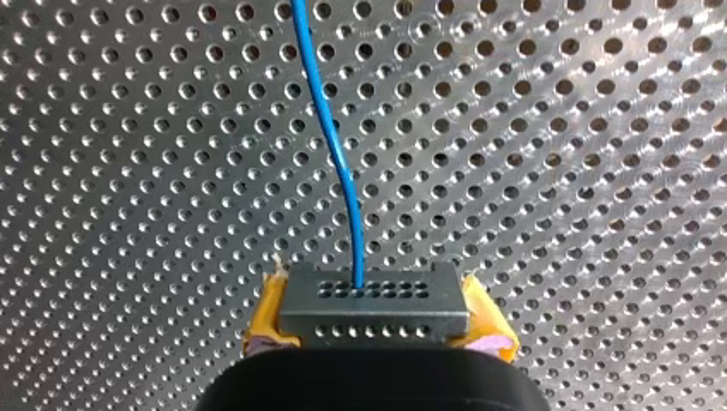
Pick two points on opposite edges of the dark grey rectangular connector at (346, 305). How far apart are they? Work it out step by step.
True size: about 4.3 cm
Edges: (282, 305), (465, 305)
Size in the image = 465 - 282 = 183 px
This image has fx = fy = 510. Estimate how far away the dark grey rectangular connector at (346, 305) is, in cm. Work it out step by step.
Depth = focal length * true size / size in the image = 510 * 4.3 / 183 = 12.0 cm
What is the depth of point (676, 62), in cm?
25.2
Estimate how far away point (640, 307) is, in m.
0.322
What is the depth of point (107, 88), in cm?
29.3
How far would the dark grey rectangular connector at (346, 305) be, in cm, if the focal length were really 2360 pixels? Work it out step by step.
Depth = focal length * true size / size in the image = 2360 * 4.3 / 183 = 55.5 cm
